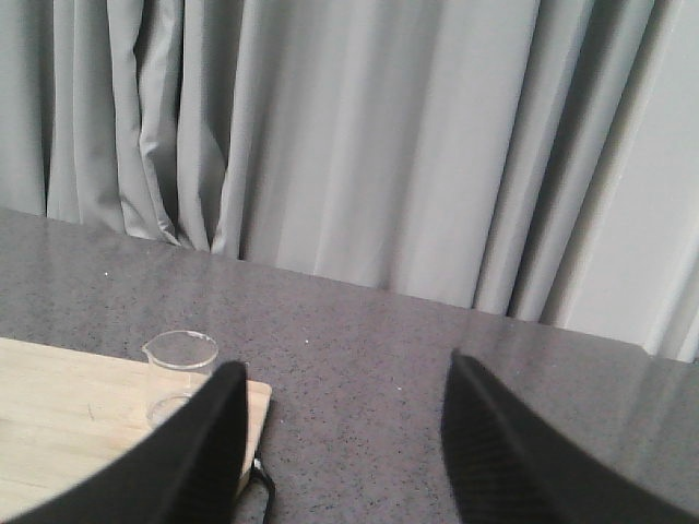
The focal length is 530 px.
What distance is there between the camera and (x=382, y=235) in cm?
76.1

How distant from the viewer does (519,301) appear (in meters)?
0.782

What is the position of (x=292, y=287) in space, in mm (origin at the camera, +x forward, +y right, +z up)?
(725, -83, -51)

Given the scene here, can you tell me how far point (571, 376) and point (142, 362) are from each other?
0.479 metres

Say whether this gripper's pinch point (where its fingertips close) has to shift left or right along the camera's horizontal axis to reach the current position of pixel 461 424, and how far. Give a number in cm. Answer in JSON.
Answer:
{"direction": "right", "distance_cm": 2.0}

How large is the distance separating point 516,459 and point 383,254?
2.280 feet

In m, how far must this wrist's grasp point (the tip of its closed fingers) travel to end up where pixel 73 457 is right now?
0.320

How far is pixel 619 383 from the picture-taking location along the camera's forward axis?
0.646 meters

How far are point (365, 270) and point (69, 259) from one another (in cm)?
38.7

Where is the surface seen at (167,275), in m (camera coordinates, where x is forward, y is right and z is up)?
(0.683, -0.236, -0.032)

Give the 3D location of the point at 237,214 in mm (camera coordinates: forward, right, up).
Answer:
(760, -164, 51)

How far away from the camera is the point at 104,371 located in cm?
44.7

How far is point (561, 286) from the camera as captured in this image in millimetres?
769

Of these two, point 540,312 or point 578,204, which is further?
point 540,312

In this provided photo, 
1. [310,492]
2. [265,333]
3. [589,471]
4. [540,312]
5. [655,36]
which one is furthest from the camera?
[540,312]

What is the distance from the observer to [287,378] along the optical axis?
521mm

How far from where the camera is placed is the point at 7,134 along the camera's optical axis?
755 mm

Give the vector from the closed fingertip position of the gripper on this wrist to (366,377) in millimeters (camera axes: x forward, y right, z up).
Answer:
(433, 13, -99)

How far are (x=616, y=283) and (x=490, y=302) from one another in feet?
0.555

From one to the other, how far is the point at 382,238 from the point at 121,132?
384 millimetres

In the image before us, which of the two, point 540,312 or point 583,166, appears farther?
point 540,312

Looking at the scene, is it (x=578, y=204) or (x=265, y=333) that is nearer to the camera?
(x=265, y=333)

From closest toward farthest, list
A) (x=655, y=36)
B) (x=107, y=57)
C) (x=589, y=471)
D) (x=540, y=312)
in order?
(x=589, y=471)
(x=655, y=36)
(x=107, y=57)
(x=540, y=312)

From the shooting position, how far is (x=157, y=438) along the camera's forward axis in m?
0.082

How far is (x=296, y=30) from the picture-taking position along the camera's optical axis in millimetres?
709

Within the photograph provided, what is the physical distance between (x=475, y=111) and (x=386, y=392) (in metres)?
0.379

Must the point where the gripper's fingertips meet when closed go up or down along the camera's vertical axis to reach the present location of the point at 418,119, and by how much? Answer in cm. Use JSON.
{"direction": "up", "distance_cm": 20.7}
